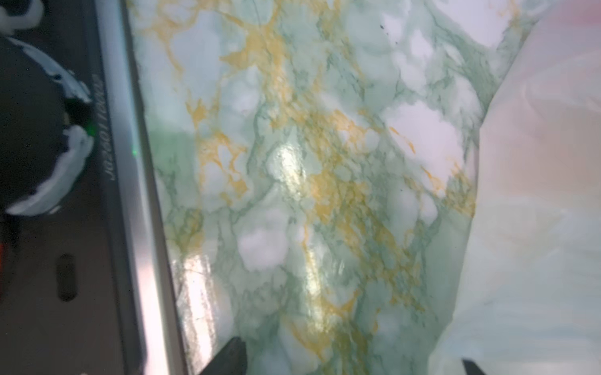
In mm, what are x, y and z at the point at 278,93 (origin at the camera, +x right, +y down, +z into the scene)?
(-10, -45, 141)

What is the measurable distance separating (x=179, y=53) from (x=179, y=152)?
0.156 feet

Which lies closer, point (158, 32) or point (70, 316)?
point (70, 316)

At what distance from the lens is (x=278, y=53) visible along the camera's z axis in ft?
0.480

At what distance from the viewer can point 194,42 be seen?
0.145 m

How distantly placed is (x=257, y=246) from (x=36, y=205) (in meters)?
0.078

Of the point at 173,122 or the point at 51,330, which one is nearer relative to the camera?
the point at 51,330

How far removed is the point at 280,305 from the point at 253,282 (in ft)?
0.051

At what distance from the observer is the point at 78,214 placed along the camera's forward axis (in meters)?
0.116

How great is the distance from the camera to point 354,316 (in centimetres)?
12.0

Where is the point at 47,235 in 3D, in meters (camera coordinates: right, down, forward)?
(-0.092, 0.017, 0.114)

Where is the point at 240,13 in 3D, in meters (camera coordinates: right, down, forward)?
(-0.030, -0.086, 0.150)

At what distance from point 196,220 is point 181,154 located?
0.098 feet

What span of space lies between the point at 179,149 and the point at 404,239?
11.5cm

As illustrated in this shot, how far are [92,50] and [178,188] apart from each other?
0.067 m

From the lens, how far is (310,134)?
0.138 metres

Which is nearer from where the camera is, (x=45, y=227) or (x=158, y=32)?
(x=45, y=227)

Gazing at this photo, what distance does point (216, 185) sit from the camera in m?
0.130

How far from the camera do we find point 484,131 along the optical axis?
14.3cm

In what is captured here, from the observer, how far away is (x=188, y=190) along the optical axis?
0.129m

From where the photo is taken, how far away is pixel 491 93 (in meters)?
0.149
